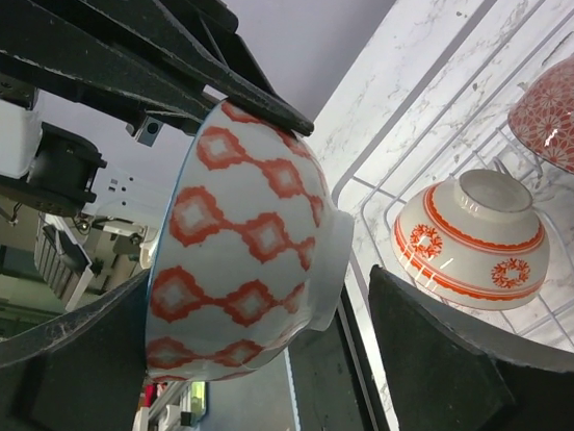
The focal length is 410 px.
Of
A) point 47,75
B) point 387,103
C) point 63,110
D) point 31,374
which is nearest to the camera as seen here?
point 31,374

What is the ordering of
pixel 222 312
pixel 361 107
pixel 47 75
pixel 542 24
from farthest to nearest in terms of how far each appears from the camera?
pixel 361 107, pixel 542 24, pixel 47 75, pixel 222 312

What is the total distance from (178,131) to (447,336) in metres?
0.813

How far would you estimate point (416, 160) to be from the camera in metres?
0.513

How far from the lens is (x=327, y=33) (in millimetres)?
754

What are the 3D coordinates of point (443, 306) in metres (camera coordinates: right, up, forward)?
(0.040, -0.024, 0.106)

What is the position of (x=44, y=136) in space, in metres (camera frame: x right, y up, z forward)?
(-0.284, 0.092, 0.462)

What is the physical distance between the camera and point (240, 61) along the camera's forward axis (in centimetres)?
18.5

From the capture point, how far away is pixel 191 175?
118 millimetres

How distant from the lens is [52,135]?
468 mm

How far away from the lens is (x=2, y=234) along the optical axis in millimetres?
4579

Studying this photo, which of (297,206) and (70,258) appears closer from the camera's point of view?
(297,206)

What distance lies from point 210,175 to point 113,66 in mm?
61

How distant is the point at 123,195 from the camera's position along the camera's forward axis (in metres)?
0.512

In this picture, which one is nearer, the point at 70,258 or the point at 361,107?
the point at 361,107

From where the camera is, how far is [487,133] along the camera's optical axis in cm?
43.1

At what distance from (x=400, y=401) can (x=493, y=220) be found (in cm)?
19.4

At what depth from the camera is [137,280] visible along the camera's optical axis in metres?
0.126

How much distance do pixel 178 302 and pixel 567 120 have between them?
0.766ft

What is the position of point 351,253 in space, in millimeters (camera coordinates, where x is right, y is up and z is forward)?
(89, -53, 566)

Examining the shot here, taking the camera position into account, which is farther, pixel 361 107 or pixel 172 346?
pixel 361 107

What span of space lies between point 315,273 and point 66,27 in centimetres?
12.1

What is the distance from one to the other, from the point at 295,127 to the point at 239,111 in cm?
2.2
